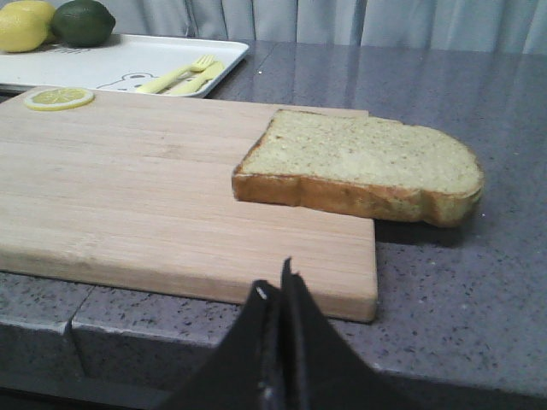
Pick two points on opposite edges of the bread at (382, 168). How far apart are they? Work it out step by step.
Physical size ≈ 13.8 cm
Edges: (250, 150), (483, 182)
Apparent size = √((483 − 250)² + (182 − 150)²) = 235 px
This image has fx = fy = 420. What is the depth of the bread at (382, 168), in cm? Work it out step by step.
Distance = focal length × physical size / apparent size = 420 × 13.8 / 235 = 24.7 cm
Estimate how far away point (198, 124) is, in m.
0.351
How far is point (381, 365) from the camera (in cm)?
17.4
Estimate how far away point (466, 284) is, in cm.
21.6
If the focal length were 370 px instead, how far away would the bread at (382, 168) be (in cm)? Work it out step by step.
Distance = focal length × physical size / apparent size = 370 × 13.8 / 235 = 21.7 cm
